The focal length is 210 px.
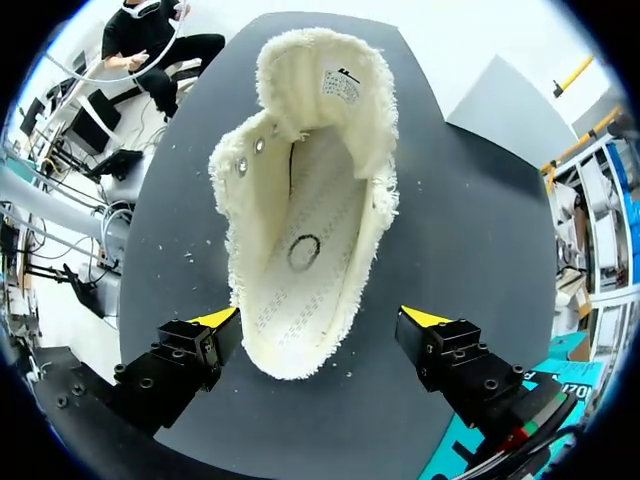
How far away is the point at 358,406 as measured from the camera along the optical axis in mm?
149

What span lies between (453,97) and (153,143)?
5.213 feet

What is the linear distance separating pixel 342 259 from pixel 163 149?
24.9 centimetres

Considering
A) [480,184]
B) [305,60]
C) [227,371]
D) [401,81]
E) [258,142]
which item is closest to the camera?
[305,60]

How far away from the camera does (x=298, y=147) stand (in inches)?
7.48

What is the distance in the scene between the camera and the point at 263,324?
5.95 inches

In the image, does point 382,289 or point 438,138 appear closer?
point 382,289

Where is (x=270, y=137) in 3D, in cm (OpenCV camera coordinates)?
(-3.0, -5.9, 11.2)

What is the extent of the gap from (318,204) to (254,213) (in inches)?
2.85

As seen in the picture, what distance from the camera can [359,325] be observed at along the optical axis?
0.167 meters

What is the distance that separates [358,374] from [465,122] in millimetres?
341

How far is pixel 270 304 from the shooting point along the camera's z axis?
0.156 meters

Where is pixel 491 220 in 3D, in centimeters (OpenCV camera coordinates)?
(21.4, -2.1, 20.2)

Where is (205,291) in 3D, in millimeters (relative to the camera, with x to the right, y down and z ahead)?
(-102, 48, 163)

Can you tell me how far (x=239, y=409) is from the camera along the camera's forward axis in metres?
0.139

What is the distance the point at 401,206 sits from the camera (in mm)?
194

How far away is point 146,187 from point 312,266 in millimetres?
214

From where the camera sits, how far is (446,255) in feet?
0.613

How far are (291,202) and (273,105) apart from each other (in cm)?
9.5

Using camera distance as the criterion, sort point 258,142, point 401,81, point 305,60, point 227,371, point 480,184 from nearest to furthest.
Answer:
point 305,60, point 258,142, point 227,371, point 480,184, point 401,81

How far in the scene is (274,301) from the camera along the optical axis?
157 mm

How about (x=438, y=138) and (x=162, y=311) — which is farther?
(x=438, y=138)

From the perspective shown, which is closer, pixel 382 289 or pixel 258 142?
pixel 258 142
